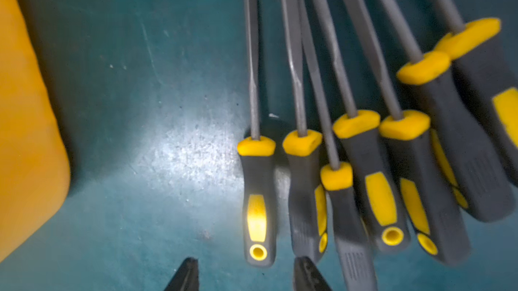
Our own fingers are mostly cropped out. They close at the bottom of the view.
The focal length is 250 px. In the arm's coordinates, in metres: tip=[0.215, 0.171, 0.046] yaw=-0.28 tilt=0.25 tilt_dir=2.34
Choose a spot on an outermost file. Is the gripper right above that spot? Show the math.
Outermost file: at (255, 202)
Spot straight below the gripper: (245, 236)
Offset right in the image ≈ 0.004 m
Offset up in the image ≈ 0.017 m
Image right, in the arm's axes = (cos(yaw), sin(yaw)) = (cos(-0.28), sin(-0.28)) = (0.961, -0.276)
Image up, in the arm's axes = (-sin(yaw), cos(yaw)) = (0.276, 0.961)
Move = offset right × image right + offset up × image up = 0.004 × (0.961, -0.276) + 0.017 × (0.276, 0.961) = (0.009, 0.015) m
New position = tip + move = (0.215, 0.171) + (0.009, 0.015) = (0.224, 0.186) m
Length of the move = √(0.009² + 0.015²) = 0.017 m
Lined up (within 0.02 m)? 0.017 < 0.02, so yes
